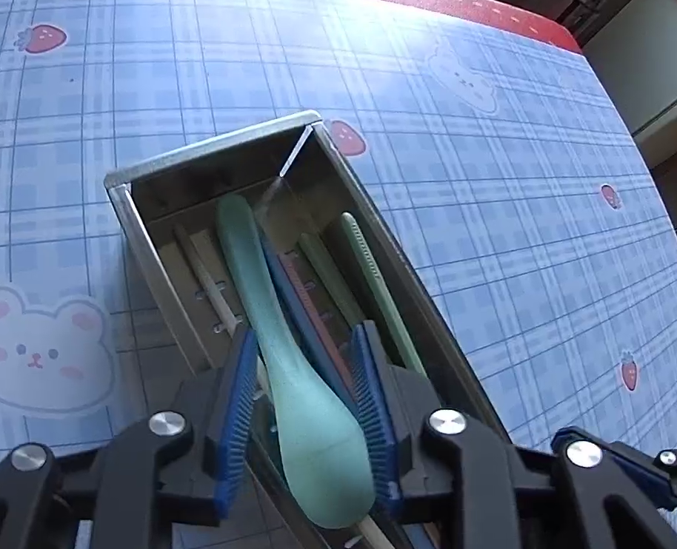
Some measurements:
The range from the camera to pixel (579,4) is 91 cm.
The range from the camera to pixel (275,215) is 22 cm.
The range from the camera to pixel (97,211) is 18 cm.
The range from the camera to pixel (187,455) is 7 cm.
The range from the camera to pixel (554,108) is 37 cm.
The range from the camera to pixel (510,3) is 102 cm.
